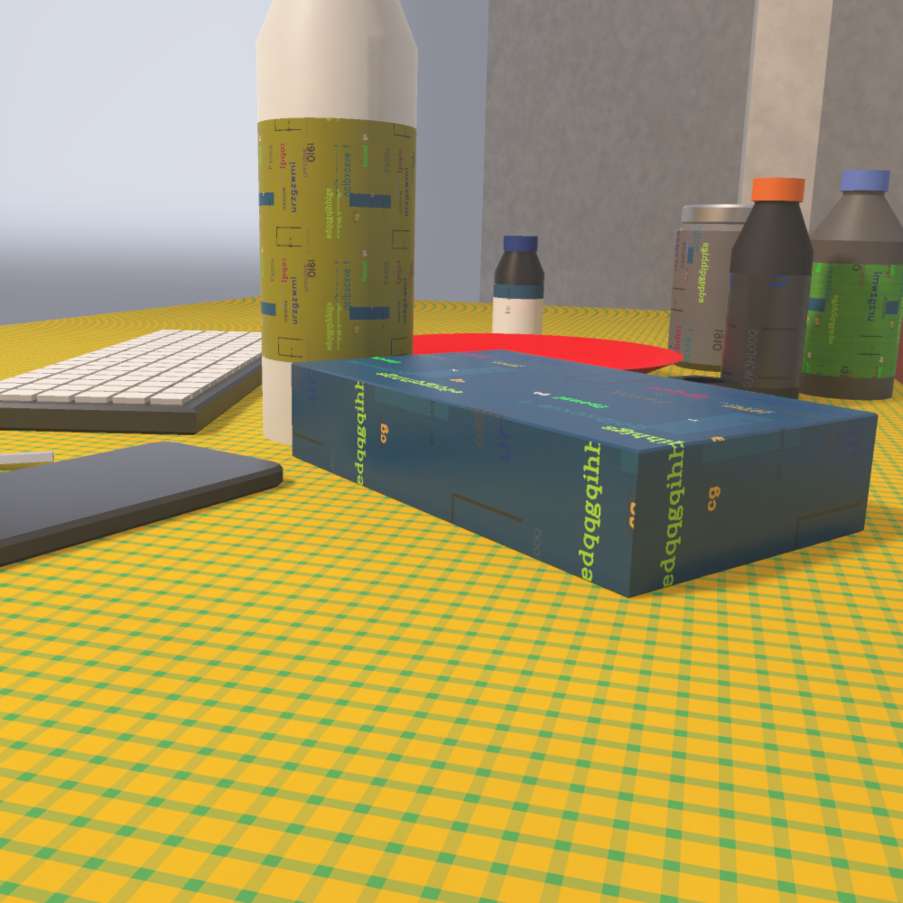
So how far away from us is the spot at pixel x=821, y=265 in this picture (cm)? Format: JSON
Answer:
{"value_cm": 63.7}
So how far away from us is the keyboard seen at x=137, y=386 in this picture (cm)? Format: JSON
Answer:
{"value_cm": 51.6}
So how far away from us is the bottle seen at x=769, y=292 in this picture (cm)? Format: JSON
Answer:
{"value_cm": 56.8}
So how far away from us is the spot at pixel x=861, y=280 in this picture (cm)? Format: JSON
Answer:
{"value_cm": 62.3}
